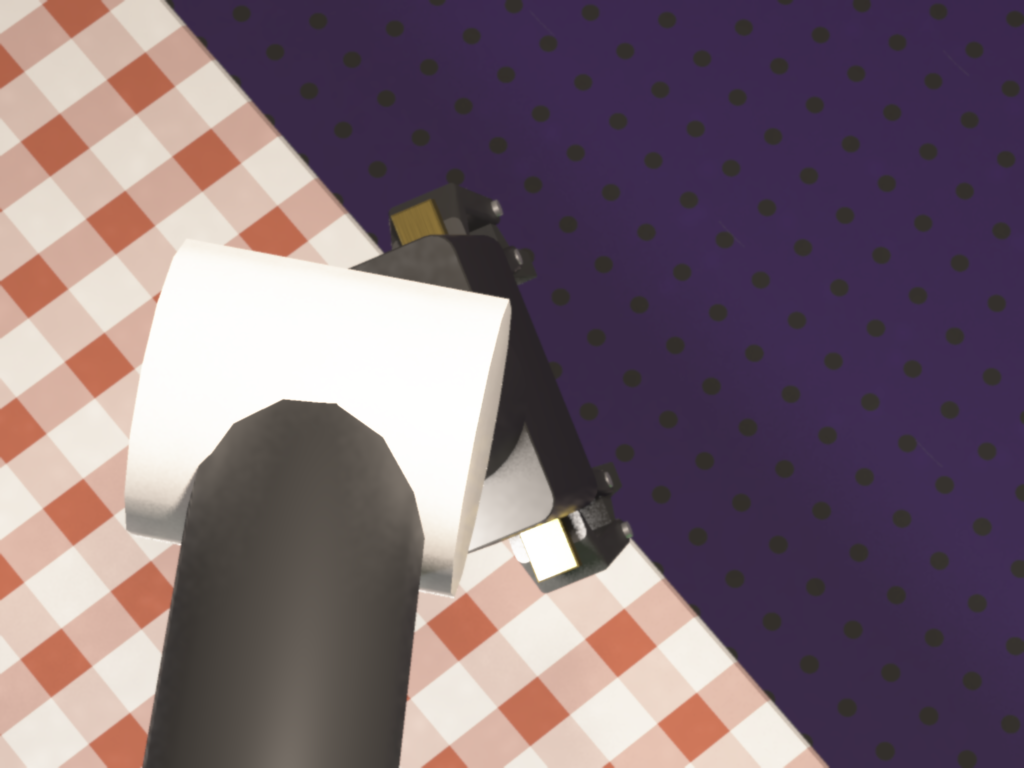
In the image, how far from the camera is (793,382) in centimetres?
256.5

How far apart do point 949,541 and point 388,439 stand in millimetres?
1658

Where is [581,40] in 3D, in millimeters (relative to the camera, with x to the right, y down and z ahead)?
(44, -219, 2645)

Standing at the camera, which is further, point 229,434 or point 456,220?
point 456,220

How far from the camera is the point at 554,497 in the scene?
1047 mm

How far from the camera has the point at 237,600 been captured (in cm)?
85.6

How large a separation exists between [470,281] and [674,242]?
155.0 cm

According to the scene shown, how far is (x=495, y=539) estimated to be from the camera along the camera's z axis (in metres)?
1.050

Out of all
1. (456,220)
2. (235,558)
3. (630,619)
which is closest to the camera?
(235,558)

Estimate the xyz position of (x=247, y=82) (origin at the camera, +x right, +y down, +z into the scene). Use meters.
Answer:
(-0.168, -0.191, 2.631)

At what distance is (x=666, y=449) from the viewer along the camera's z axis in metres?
2.548

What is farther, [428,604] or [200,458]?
[428,604]

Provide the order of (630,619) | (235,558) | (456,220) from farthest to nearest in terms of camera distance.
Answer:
(630,619)
(456,220)
(235,558)

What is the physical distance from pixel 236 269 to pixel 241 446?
45 millimetres

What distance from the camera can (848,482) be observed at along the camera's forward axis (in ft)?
8.340

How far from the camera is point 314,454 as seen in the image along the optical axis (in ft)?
2.912

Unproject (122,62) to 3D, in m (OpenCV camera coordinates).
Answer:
(-0.151, -0.125, 1.614)

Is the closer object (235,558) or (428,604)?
(235,558)

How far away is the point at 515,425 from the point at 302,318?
0.445 ft

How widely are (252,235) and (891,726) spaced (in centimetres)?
99.2

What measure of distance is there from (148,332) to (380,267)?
53.2 cm

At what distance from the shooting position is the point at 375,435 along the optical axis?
2.949ft

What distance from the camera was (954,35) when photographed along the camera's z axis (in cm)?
264.9
